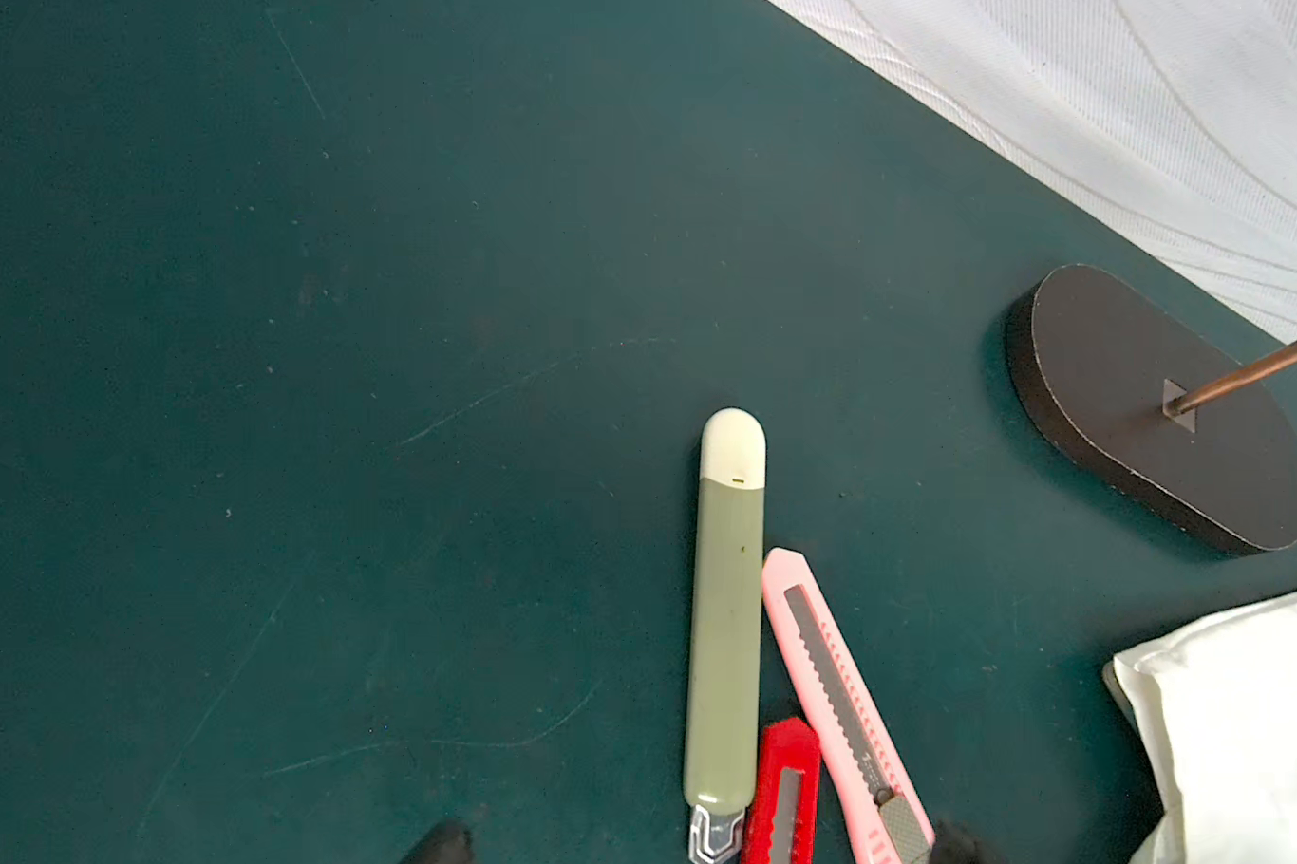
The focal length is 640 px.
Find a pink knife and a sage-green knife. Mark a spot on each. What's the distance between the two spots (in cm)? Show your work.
Pink knife: pixel (847, 742), depth ≈ 25.1 cm
Sage-green knife: pixel (723, 633), depth ≈ 24.3 cm
Gap across the image ≈ 6.4 cm
Depth gap = 25.1 - 24.3 = 0.8 cm
Distance = √(gap across the image² + depth gap²) = √(6.4² + 0.8²) = 6.4 cm
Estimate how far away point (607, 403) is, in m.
0.266
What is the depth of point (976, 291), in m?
0.362
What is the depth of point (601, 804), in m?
0.223
